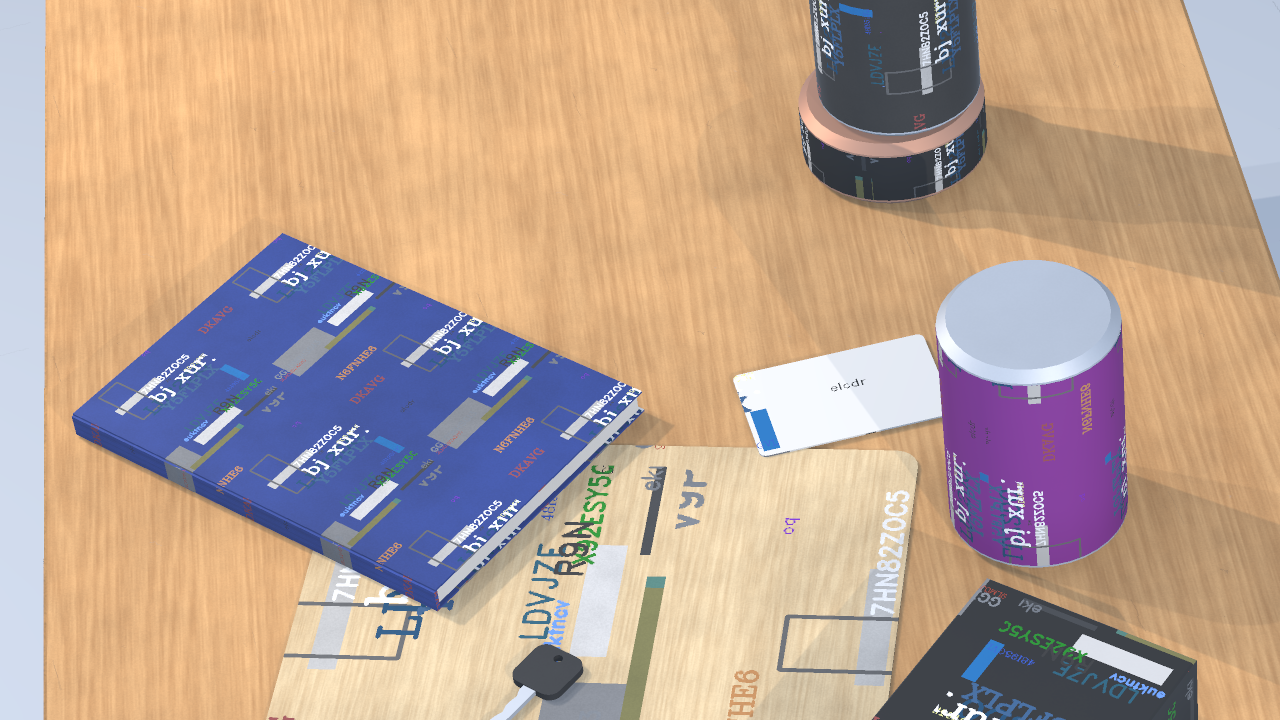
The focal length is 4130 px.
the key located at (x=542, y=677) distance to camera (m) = 1.7
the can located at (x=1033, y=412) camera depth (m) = 1.6
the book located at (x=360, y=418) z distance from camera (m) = 1.8
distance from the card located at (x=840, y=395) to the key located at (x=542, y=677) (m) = 0.2
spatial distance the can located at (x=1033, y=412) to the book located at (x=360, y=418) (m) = 0.3
